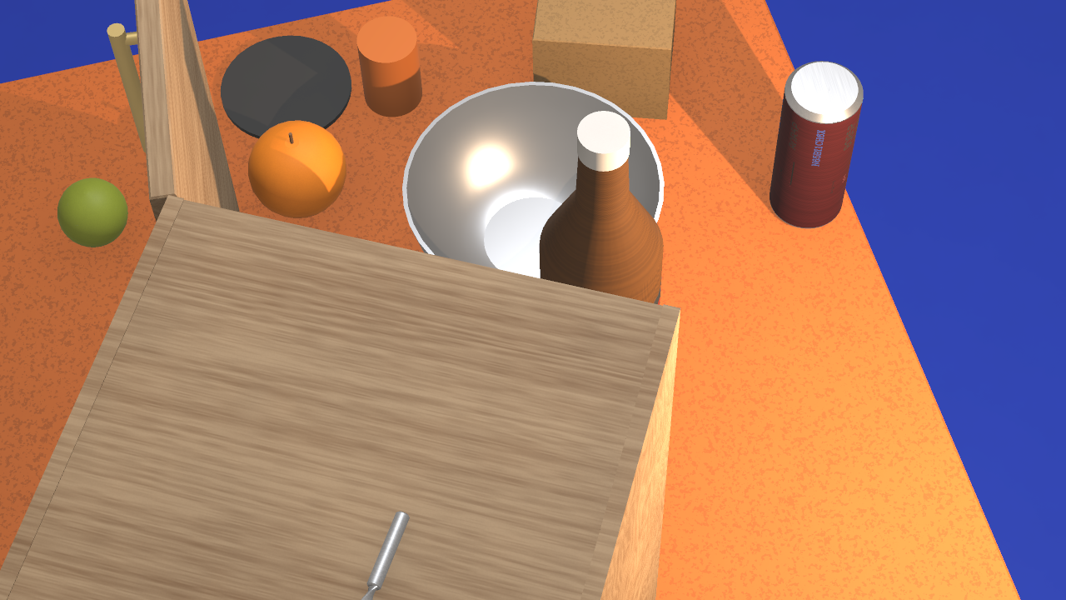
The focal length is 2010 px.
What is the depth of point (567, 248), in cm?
120.2
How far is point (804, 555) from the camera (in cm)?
132.3
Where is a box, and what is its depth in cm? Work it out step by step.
Pixel: (608, 50)
Edge pixels: (532, 50), (671, 60)
Apparent size = sqrt((671 - 532)^2 + (60 - 50)^2) = 139 px
True size: about 10.1 cm
Depth = focal length * true size / apparent size = 2010 * 10.1 / 139 = 146.1 cm
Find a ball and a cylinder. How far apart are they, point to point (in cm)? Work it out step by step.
Ball: pixel (92, 212), depth: about 142.3 cm
Cylinder: pixel (390, 66), depth: about 146.8 cm
Offset in the image plane: about 23.4 cm
Depth offset = 146.8 - 142.3 = 4.5 cm
Straight-line distance = sqrt(offset in the image plane^2 + depth offset^2) = sqrt(23.4^2 + 4.5^2) = 23.8 cm
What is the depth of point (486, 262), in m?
1.443
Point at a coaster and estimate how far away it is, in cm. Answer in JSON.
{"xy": [286, 84], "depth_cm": 153.3}
